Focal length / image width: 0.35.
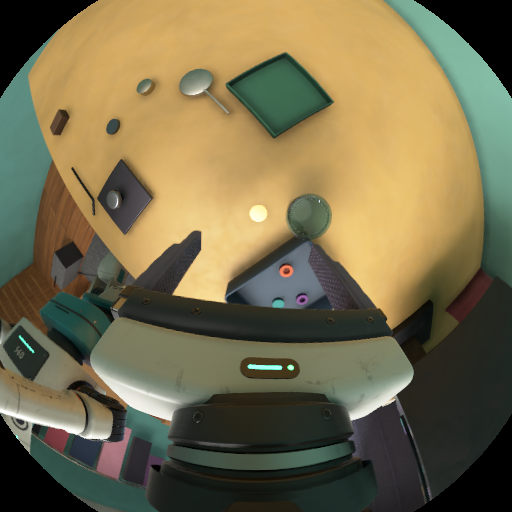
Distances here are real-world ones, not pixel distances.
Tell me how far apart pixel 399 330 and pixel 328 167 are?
1.592 ft

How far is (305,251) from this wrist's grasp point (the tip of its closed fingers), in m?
0.112

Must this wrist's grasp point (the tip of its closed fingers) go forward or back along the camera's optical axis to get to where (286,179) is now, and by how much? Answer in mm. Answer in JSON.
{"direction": "forward", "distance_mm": 39}

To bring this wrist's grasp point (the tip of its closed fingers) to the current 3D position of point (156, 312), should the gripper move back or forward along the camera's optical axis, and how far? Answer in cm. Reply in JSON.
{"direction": "back", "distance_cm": 14.4}

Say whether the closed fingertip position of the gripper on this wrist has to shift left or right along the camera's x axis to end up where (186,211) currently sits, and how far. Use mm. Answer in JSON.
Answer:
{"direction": "left", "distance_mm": 110}

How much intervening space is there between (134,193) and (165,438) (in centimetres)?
363.6

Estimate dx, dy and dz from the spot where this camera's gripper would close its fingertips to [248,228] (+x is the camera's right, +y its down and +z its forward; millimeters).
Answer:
(-12, -32, 71)

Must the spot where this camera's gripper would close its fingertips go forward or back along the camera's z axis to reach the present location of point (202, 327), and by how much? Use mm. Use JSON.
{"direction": "back", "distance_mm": 145}

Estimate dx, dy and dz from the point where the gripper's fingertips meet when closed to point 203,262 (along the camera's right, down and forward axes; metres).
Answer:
(-0.091, 0.022, 0.095)

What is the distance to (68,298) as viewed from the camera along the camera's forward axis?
0.316 metres

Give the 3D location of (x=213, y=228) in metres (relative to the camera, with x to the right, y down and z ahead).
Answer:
(-0.067, -0.043, 0.278)

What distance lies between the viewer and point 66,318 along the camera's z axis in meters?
0.259

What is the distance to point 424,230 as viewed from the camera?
27.4 cm

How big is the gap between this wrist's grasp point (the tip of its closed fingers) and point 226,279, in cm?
13.3

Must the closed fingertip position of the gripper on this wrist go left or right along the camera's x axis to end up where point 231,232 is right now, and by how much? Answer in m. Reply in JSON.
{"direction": "left", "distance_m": 0.039}

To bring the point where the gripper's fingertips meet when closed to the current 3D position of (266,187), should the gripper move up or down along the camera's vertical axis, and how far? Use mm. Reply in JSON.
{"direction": "up", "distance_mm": 90}

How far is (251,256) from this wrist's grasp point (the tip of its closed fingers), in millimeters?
92

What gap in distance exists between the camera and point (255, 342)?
2.37 inches

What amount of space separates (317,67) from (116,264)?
921mm

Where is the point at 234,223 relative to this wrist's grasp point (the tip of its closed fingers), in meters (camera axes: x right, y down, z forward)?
(-0.034, -0.039, 0.068)
